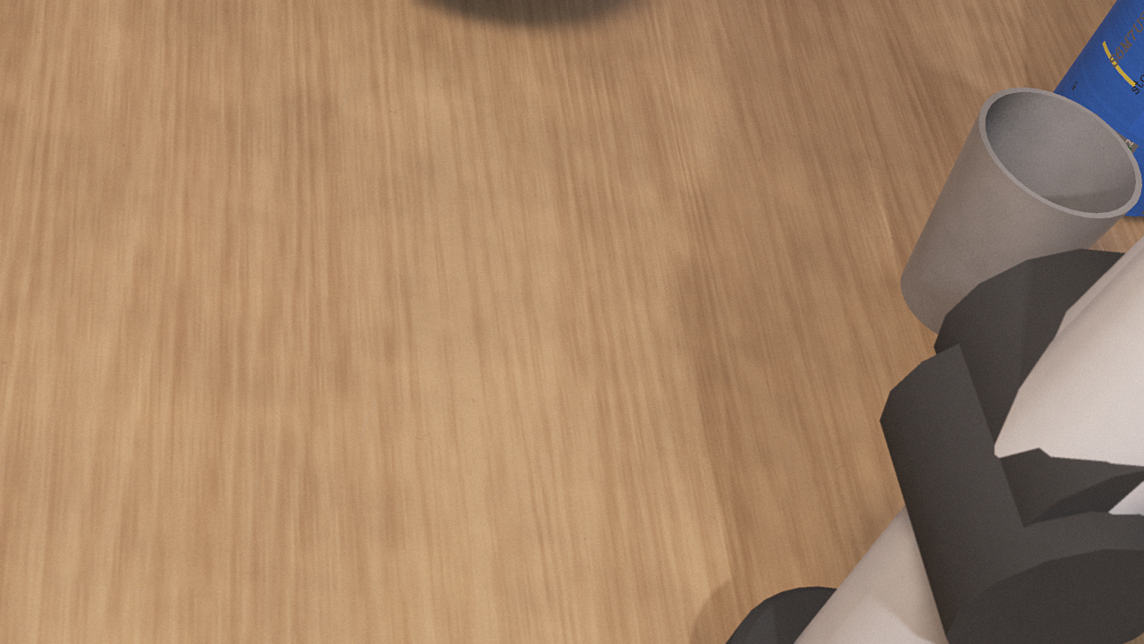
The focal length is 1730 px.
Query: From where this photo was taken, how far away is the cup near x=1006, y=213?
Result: Estimated at 0.748 m.
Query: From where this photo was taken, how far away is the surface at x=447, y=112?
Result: Estimated at 0.813 m.
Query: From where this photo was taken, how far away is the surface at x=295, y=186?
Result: Estimated at 0.754 m.
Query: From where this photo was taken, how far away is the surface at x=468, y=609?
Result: Estimated at 0.646 m.
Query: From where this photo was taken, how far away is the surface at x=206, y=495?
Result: Estimated at 0.643 m.
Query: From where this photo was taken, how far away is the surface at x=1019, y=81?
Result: Estimated at 0.968 m.
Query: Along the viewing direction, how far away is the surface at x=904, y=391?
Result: It's 0.541 m away.
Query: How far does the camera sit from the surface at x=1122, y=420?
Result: About 0.471 m.
